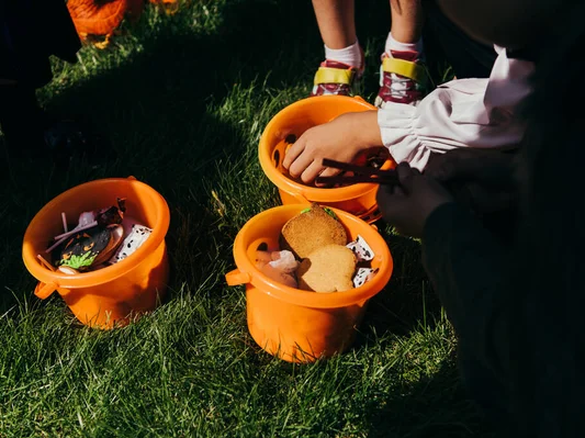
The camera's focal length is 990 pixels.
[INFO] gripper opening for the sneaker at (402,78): 7 centimeters
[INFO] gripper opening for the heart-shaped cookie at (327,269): 7 centimeters
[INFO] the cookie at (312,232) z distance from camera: 116 centimeters
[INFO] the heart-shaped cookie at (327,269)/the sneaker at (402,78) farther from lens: the sneaker
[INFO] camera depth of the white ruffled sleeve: 113 centimeters
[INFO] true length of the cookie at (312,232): 7 centimeters
